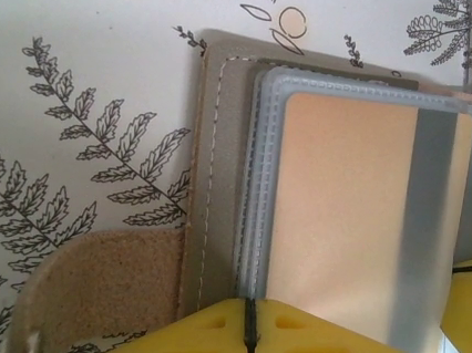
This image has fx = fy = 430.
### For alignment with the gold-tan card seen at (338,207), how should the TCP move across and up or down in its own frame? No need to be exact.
Right: 2 cm / up: 2 cm

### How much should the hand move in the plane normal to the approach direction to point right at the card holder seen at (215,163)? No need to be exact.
Left: 1 cm / up: 3 cm

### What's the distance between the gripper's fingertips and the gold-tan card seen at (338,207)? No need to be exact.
3 cm

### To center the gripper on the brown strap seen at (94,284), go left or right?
Left

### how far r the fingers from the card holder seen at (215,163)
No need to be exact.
4 cm

